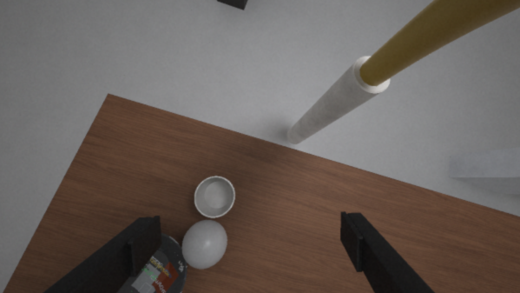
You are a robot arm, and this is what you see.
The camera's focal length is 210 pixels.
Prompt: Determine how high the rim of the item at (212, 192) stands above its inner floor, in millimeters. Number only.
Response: 43

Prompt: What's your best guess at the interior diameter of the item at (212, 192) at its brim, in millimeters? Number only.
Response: 59

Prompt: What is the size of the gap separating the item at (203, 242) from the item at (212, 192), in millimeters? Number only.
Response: 7

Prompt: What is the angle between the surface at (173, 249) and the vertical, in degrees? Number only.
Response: 50

